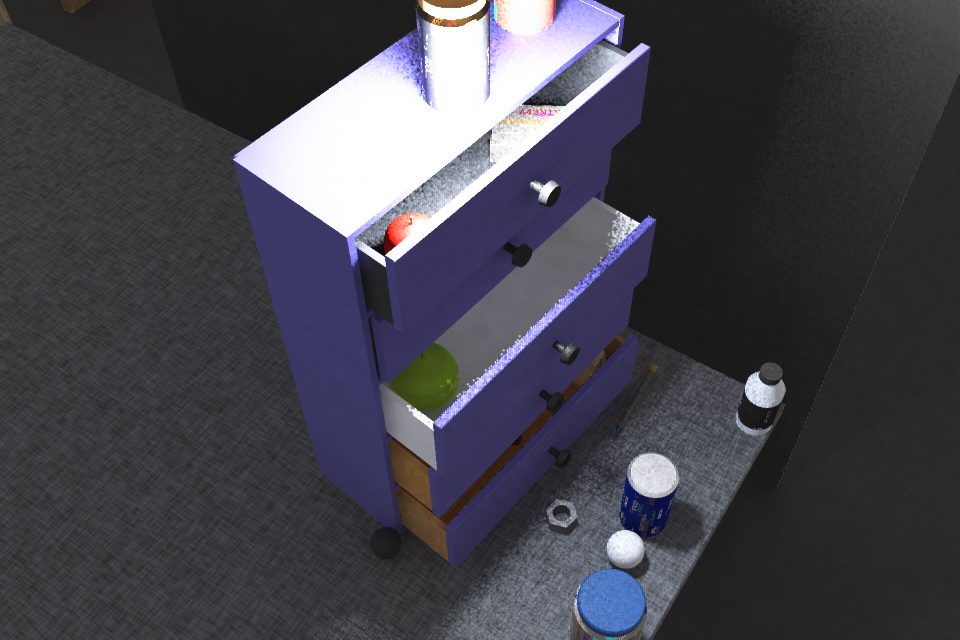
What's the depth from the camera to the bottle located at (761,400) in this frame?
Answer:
Around 1.44 m.
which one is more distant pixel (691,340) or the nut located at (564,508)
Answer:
Pixel (691,340).
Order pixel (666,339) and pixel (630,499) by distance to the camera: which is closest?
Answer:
Pixel (630,499).
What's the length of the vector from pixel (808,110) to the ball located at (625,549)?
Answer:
Around 0.74 m.
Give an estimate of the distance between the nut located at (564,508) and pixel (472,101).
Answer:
Around 0.64 m.
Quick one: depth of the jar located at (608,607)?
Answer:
Around 1.22 m.
